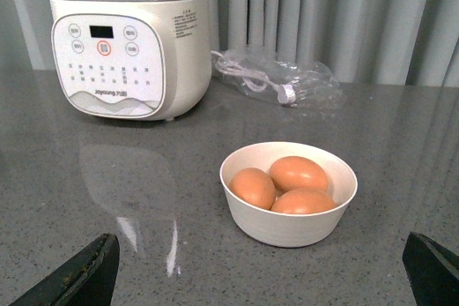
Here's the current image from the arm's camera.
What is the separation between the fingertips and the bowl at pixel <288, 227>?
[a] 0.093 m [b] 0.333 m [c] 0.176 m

[c]

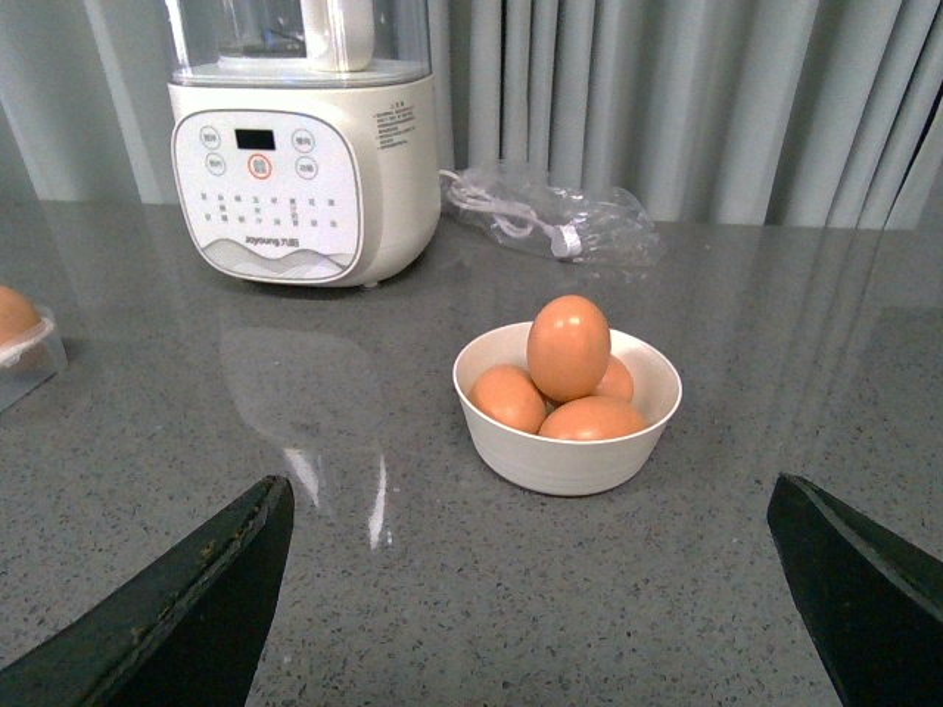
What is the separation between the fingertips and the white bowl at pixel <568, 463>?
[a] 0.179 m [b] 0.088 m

[a]

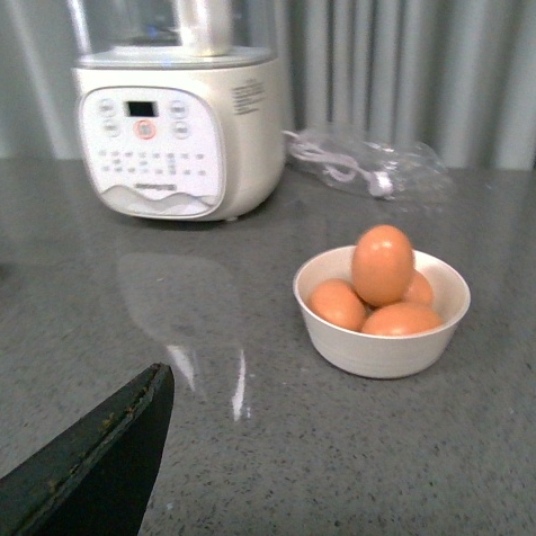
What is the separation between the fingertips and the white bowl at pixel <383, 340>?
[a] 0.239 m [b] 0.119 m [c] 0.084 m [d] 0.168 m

[d]

